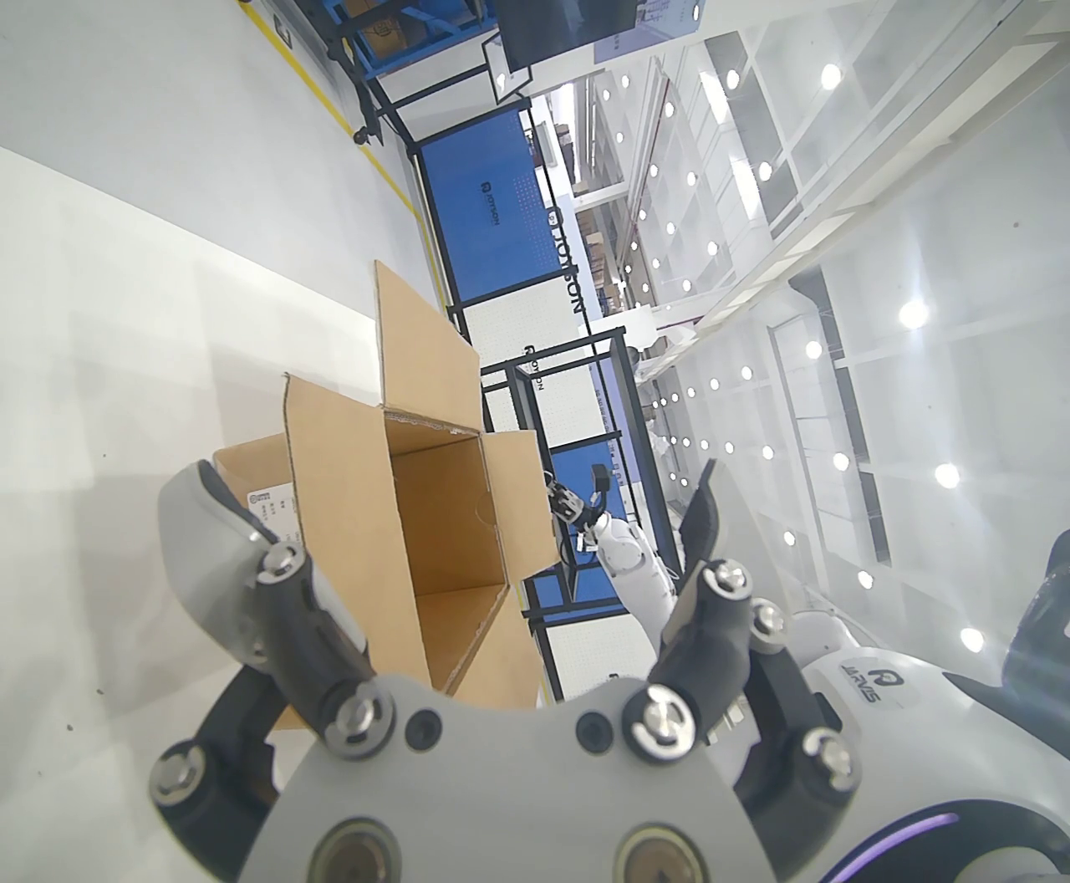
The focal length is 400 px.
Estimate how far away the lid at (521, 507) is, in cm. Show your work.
Physical size: about 22.2 cm
Edges: (506, 431), (534, 573)
Size in pixels = sqrt((534 - 506)^2 + (573 - 431)^2) = 145 px
Depth = focal length * physical size / size in pixels = 400 * 22.2 / 145 = 61.2 cm
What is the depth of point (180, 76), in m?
1.07
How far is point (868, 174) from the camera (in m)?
3.08
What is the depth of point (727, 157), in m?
4.23
